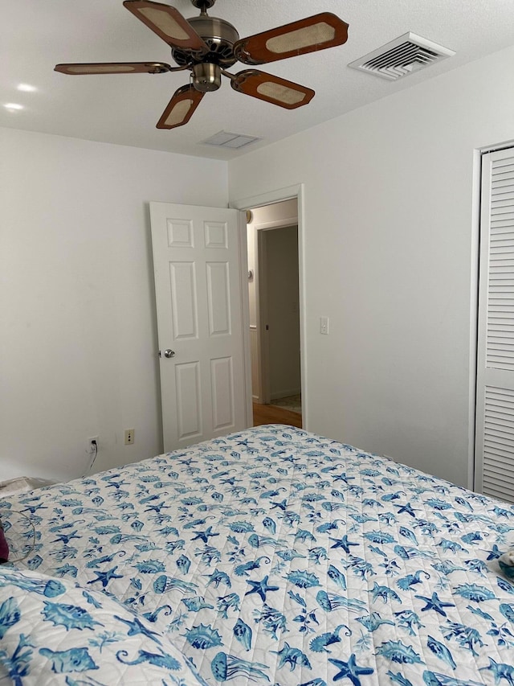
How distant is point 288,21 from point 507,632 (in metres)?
2.16

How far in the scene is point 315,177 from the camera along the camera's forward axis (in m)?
3.36

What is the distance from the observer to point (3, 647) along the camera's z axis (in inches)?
30.8

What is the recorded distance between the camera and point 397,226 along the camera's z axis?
286cm

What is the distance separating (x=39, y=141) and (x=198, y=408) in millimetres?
2199

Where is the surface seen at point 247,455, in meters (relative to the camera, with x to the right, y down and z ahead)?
(-0.04, 0.51, 2.26)

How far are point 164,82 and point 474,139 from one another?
1.57m

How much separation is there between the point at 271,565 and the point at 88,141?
123 inches

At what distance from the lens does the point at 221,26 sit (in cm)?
168

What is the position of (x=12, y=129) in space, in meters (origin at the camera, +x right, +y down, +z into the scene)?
(-1.54, -1.34, 3.12)

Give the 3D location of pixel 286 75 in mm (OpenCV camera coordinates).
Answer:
(147, -1344, 2486)

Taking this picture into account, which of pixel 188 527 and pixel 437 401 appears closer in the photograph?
pixel 188 527

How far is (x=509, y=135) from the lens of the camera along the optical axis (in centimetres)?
232

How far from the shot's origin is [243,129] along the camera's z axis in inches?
131

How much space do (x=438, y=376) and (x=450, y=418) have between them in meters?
0.23

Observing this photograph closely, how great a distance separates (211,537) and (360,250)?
212 cm

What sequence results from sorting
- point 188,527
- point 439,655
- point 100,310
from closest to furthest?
point 439,655 → point 188,527 → point 100,310

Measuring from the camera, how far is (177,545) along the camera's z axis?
1.49 meters

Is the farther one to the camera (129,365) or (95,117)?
(129,365)

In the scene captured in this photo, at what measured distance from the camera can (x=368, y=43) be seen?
2.16 meters

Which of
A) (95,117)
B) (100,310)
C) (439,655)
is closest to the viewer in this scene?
(439,655)

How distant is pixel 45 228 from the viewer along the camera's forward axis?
3.29 metres

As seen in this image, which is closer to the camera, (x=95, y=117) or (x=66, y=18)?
(x=66, y=18)
